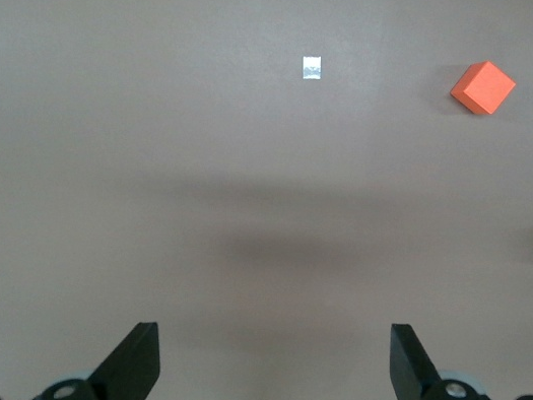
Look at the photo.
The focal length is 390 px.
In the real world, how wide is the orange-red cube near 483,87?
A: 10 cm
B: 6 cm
B
